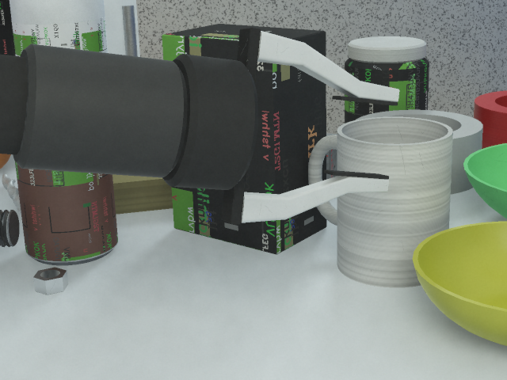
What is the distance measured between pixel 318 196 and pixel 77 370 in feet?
0.53

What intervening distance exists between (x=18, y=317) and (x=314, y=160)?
0.23m

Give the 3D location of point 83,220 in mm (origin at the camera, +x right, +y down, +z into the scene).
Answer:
(-116, 21, 598)

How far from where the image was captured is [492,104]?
2.713 feet

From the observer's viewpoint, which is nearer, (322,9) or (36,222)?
(36,222)

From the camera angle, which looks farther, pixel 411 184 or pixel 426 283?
pixel 411 184

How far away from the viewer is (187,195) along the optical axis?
0.65 m

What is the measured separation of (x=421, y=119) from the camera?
585mm

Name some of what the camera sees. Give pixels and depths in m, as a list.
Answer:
- nut [51,280]: 0.560 m

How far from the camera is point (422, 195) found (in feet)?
1.77

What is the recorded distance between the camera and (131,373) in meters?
0.46

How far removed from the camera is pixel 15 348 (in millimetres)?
494

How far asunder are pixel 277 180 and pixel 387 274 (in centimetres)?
10.2

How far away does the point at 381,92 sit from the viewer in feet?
1.62

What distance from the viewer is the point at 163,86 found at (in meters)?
0.42

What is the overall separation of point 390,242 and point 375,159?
5.5cm

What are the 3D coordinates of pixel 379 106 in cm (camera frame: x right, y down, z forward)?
(11.9, -7.9, 82.6)
